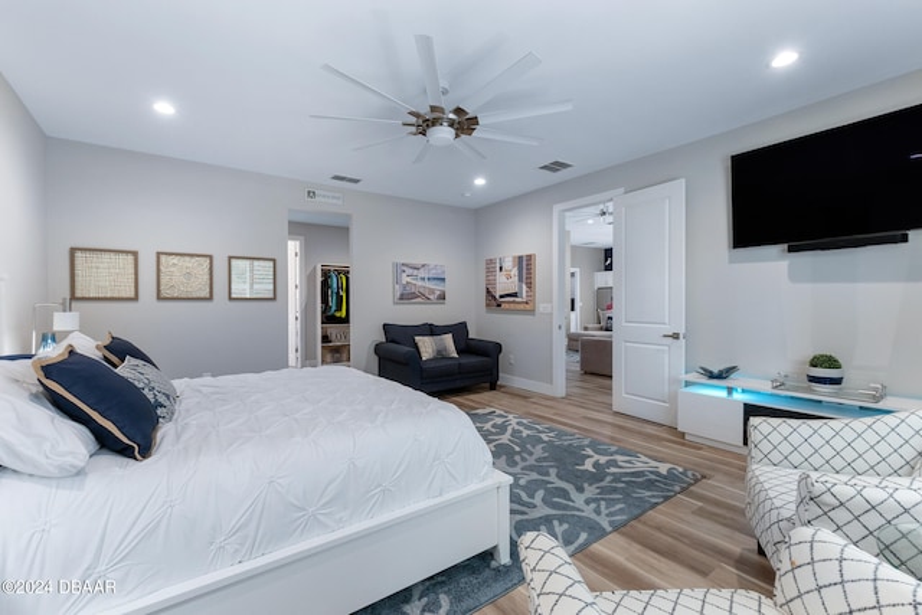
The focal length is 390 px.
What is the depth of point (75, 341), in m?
2.227
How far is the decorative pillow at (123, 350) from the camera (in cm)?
228.9
